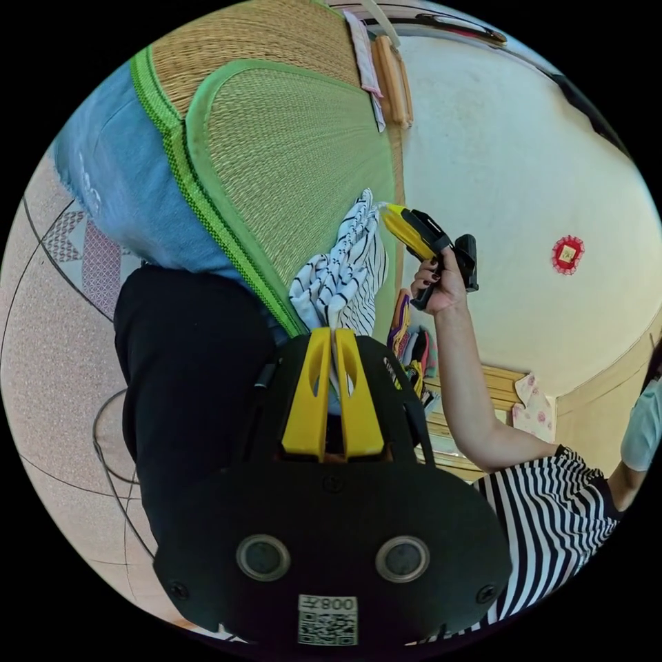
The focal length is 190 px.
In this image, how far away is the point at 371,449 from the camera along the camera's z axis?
0.062m

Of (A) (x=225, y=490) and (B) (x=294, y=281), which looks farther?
(B) (x=294, y=281)

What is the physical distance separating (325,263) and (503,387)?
261.8cm

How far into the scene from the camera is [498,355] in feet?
5.645

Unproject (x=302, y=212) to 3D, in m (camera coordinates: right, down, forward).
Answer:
(-0.038, -0.148, 0.202)

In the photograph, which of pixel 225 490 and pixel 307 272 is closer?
pixel 225 490

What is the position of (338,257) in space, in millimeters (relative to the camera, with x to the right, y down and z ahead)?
(6, -114, 263)

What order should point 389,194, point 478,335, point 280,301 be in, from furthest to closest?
point 478,335 > point 389,194 > point 280,301

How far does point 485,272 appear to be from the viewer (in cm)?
106.3

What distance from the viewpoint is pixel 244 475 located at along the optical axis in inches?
1.88

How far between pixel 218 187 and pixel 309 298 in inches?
5.68

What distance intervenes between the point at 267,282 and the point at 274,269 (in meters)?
0.015

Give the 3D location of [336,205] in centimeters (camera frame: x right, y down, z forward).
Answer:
(0.3, -21.5, 27.5)

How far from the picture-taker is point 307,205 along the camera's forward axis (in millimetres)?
208

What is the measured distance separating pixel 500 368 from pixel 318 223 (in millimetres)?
2695

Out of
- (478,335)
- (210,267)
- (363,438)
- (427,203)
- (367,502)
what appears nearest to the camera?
(367,502)

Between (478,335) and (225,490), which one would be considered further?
(478,335)

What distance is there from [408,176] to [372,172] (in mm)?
636

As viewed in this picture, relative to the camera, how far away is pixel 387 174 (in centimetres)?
53.4

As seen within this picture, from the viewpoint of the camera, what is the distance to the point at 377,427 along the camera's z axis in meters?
0.068

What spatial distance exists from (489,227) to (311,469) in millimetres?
1362

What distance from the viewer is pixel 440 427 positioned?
1.761m

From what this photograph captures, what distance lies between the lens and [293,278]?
8.51 inches
